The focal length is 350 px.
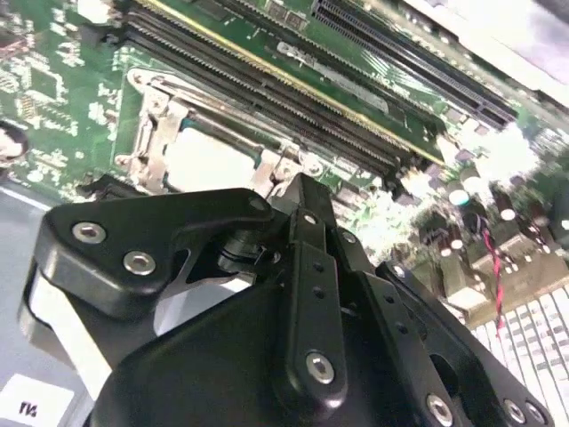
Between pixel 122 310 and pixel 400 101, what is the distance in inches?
5.31

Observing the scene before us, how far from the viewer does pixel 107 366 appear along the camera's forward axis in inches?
2.46

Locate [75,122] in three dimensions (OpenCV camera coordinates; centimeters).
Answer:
(-11.4, -4.8, 19.1)

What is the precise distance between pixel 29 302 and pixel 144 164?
127mm

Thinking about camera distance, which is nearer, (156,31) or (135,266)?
(135,266)

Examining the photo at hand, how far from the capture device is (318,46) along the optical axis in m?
0.14

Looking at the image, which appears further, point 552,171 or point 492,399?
point 552,171

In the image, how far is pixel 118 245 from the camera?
0.240 feet

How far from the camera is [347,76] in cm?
14.1

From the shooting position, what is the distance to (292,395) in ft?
0.20

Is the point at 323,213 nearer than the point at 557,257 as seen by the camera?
Yes

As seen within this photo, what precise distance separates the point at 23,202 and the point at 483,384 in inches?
10.61

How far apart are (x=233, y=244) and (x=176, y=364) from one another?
0.05 m

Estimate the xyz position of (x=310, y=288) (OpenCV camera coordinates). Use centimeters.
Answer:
(0.7, 1.8, 8.4)

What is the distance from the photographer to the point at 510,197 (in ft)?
0.57

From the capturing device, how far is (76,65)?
0.17 metres

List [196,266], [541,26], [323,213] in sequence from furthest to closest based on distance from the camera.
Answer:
[323,213] > [196,266] > [541,26]

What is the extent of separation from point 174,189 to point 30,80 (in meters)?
0.09

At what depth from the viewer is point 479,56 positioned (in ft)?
0.23

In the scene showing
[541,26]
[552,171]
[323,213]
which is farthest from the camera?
[552,171]

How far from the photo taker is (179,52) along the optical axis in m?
0.15

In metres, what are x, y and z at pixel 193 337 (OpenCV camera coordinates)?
(-0.017, 0.024, 0.067)

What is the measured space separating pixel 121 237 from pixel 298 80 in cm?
7.8
